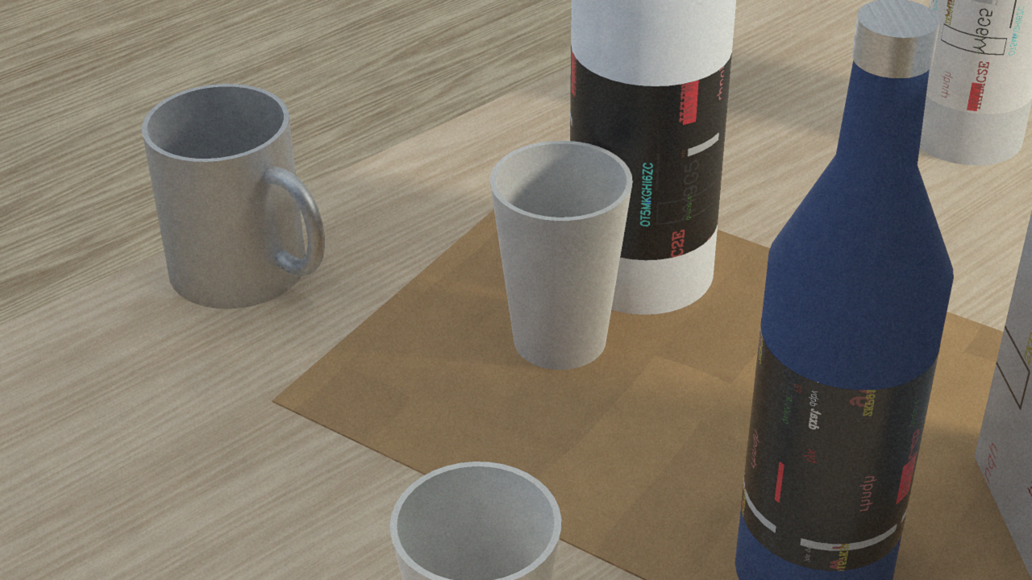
> which is deeper the cup at pixel (560, 251) or point (447, 218)
A: point (447, 218)
B: the cup at pixel (560, 251)
A
> What's the range from the camera to the bottle at pixel (850, 330)?
A: 128 centimeters
B: 63 centimeters
B
> Between the mug at pixel (230, 199) and point (147, 68), which is nearer the lens?
A: the mug at pixel (230, 199)
B: point (147, 68)
A
> point (426, 463) vs point (955, 51), which is further away
A: point (426, 463)
B: point (955, 51)
B
> I'd like to know which is nearer the camera: point (933, 102) or point (215, 540).
A: point (933, 102)
B: point (215, 540)
B
> depth of point (323, 188)
A: 104 centimeters
B: 51 centimeters
C: 12 centimeters
D: 25 centimeters
A
> I need the actual distance from point (426, 463) to the bottle at pixel (850, 330), not the on-screen one.
A: 28 centimeters
B: 15 centimeters
A
